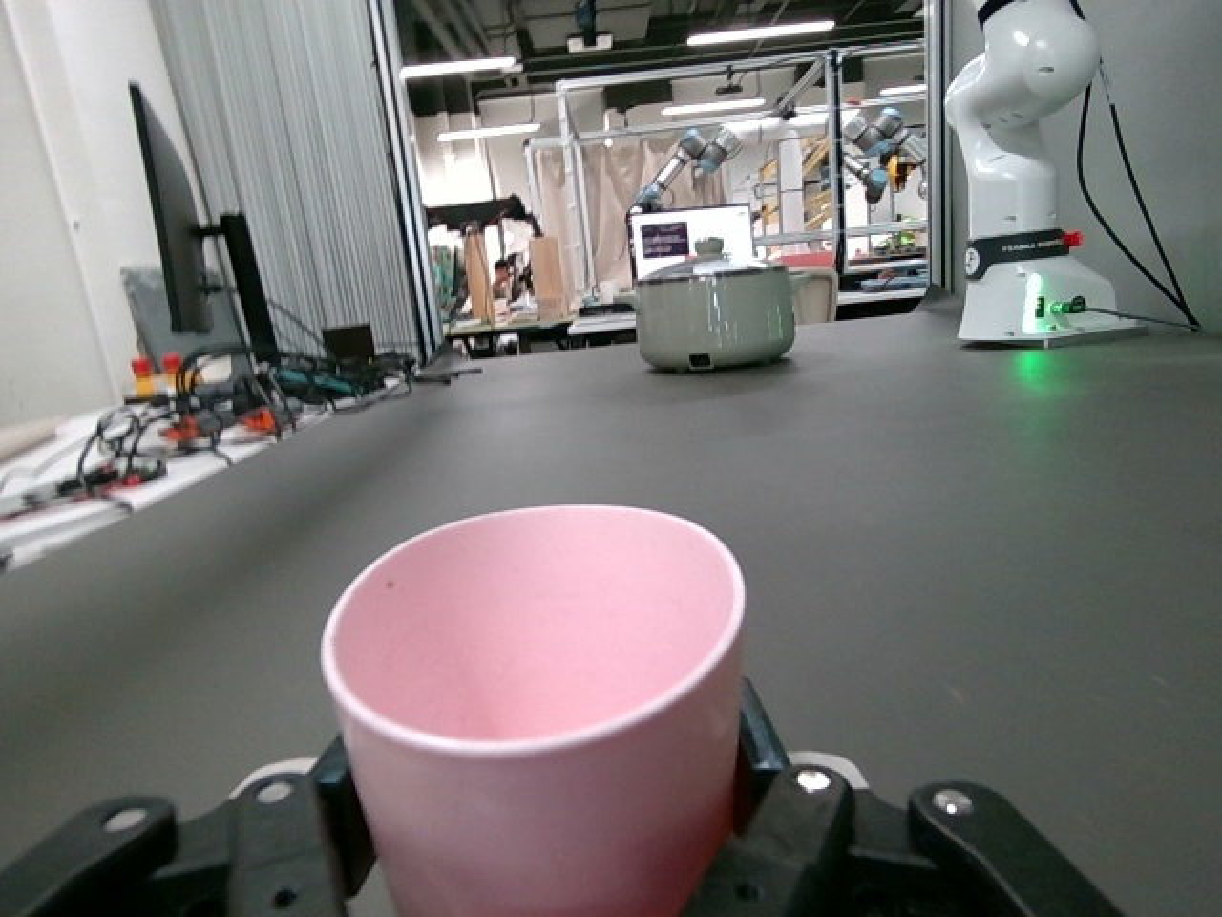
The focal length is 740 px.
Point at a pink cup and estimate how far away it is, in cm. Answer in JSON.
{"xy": [531, 667], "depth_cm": 15.3}
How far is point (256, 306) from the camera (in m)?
1.279
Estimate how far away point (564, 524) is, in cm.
14.9
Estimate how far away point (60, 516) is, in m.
0.669
